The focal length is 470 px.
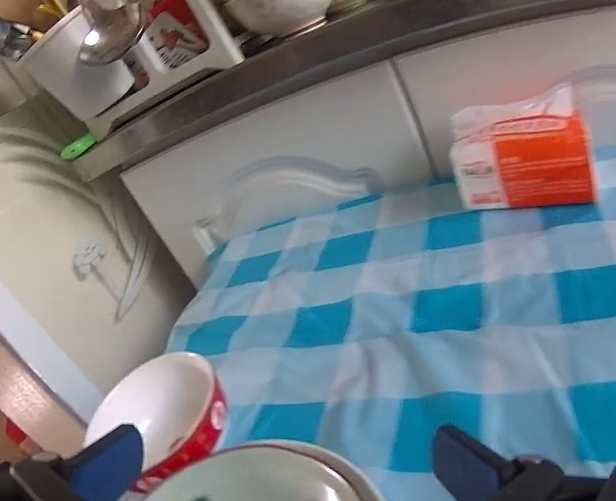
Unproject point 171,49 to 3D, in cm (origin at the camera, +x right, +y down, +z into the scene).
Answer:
(-15.3, -23.7, 50.2)

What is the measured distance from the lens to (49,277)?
58.7 cm

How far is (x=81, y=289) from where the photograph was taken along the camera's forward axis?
0.632 m

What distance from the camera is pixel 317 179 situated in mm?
552

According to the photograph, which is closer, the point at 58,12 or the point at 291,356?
the point at 291,356

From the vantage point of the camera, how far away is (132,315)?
704mm

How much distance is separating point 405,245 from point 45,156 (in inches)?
20.01

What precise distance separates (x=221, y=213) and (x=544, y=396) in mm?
471

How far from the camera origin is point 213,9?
45.9cm

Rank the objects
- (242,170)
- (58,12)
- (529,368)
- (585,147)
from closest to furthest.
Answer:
(529,368) < (585,147) < (58,12) < (242,170)

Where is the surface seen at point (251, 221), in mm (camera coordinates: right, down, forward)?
(-72, -37, 607)

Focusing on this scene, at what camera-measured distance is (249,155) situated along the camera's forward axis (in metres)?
0.556

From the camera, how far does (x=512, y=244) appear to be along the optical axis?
0.363 metres

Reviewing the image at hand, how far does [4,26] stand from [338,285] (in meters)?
0.454

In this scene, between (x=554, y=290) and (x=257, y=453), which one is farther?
(x=554, y=290)

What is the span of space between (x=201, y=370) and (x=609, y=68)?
1.542 ft

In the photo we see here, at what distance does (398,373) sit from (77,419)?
45.2 centimetres

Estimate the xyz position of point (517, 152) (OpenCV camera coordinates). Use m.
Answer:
(0.175, -0.086, 0.367)

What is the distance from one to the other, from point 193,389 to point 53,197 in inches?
17.58

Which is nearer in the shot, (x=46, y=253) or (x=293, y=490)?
(x=293, y=490)

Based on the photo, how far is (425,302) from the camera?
35.5cm

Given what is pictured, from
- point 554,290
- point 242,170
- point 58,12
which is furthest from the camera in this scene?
point 242,170

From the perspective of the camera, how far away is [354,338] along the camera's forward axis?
0.355 metres
